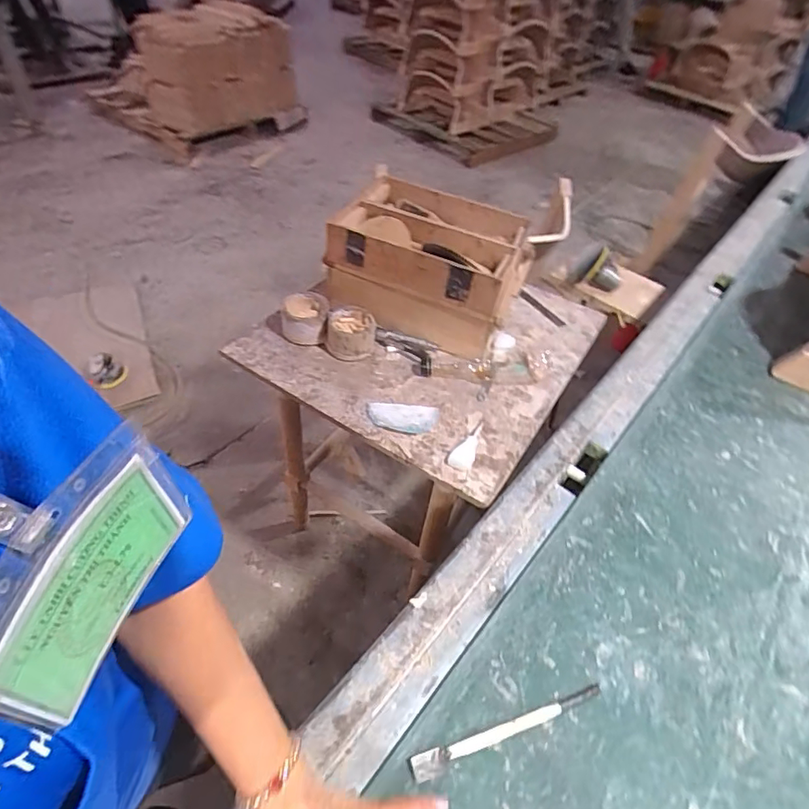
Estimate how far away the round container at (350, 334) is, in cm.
87.3
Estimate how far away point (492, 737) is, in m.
0.483
